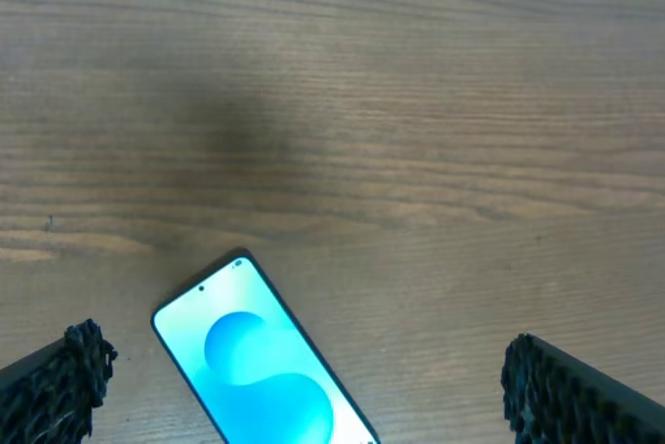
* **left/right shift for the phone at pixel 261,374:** 2.7 cm to the left.
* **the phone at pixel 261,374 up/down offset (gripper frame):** 13.5 cm down.
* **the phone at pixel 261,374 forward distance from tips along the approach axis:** 12.0 cm.
